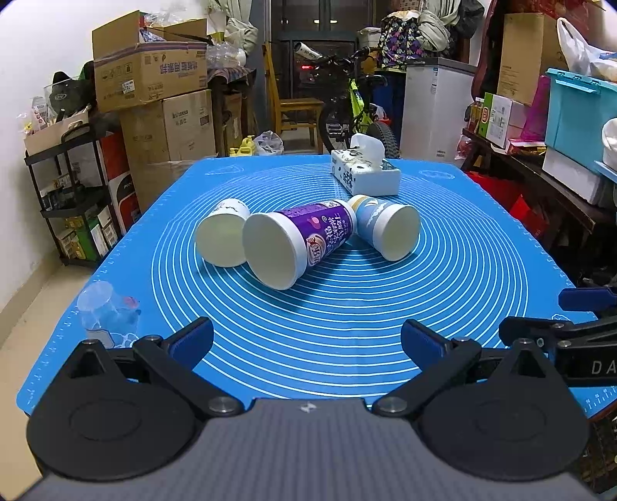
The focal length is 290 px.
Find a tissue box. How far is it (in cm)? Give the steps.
Location: (364, 172)
Edge pixels: (344, 187), (385, 157)
Span in pixels = sqrt((385 - 344)^2 + (187 - 157)^2) = 51 px
Real span ≈ 8.8 cm
Distance from the camera = focal length * real span / span in pixels = 290 * 8.8 / 51 = 50.0 cm
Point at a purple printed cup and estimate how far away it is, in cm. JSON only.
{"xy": [305, 237], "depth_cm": 27.6}
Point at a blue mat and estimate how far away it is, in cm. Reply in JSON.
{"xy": [347, 328], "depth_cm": 25.9}
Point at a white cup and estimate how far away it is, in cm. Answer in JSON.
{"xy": [224, 235], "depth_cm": 31.0}
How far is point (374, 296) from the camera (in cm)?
29.4
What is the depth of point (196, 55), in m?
0.966
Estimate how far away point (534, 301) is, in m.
0.273
